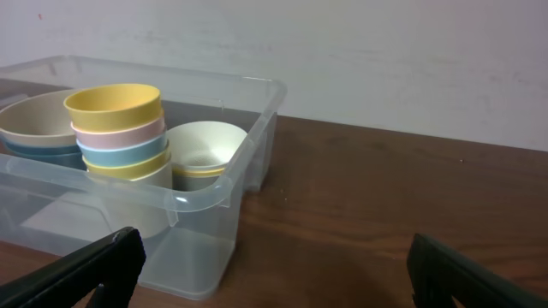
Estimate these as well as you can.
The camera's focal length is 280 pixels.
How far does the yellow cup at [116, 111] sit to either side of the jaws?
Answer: 0.119 metres left.
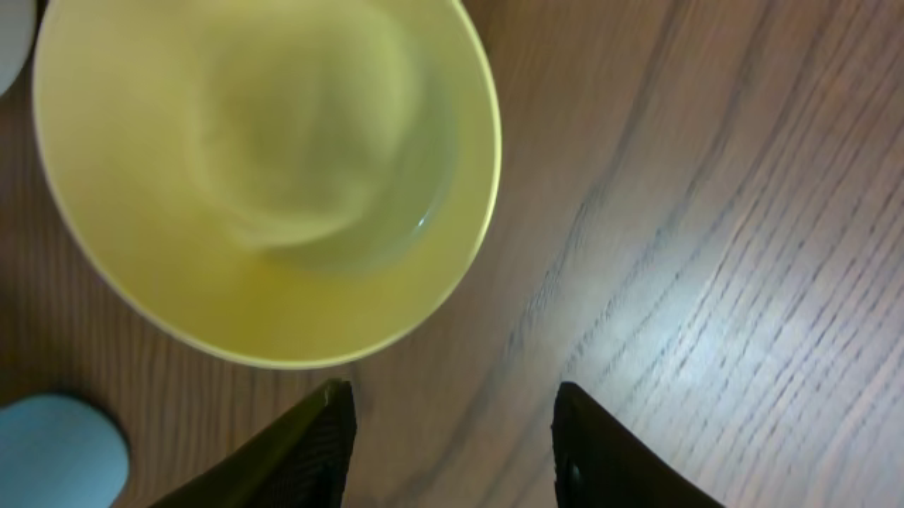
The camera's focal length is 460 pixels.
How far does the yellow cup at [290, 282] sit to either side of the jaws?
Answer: 0.056 metres left.
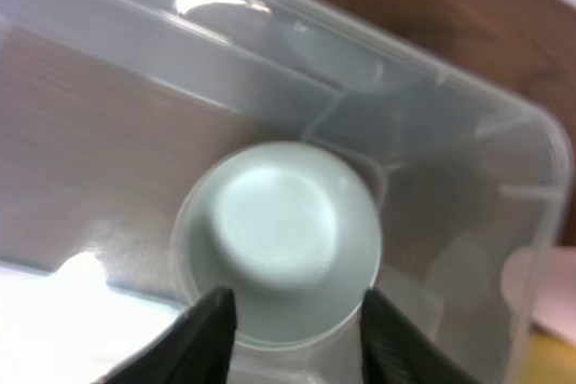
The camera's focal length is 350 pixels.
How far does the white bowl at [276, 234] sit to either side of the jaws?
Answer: 0.012 metres left.
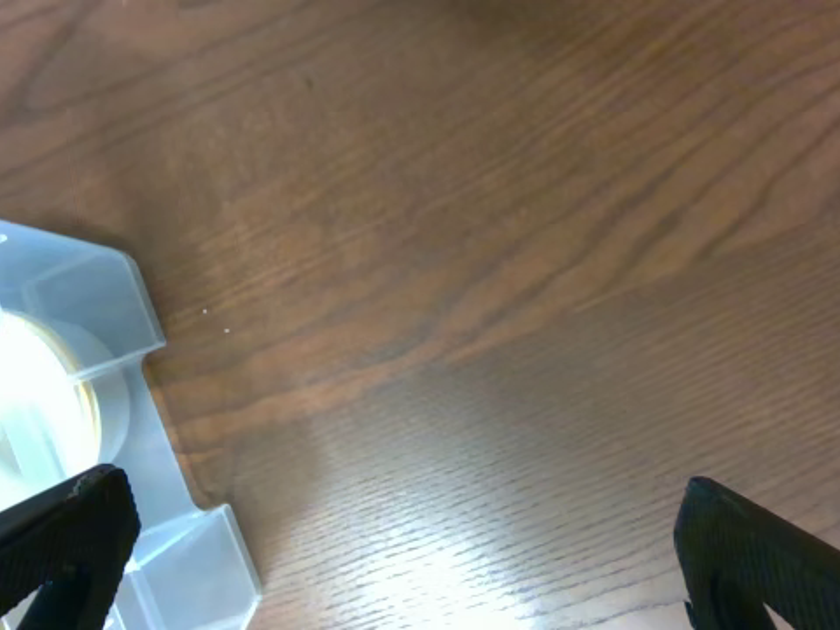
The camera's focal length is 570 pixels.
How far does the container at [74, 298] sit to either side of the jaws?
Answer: 0.182 metres left.
